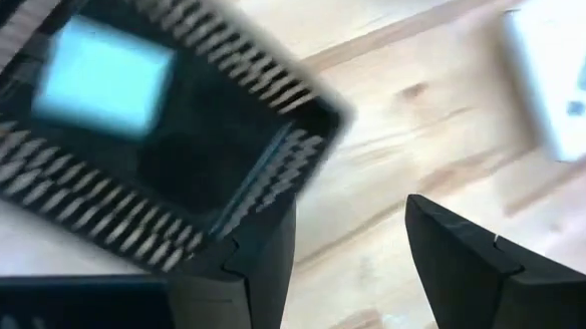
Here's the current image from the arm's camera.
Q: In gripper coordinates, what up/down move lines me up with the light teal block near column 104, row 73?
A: 3.6 centimeters up.
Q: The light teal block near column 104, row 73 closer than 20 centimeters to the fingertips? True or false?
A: True.
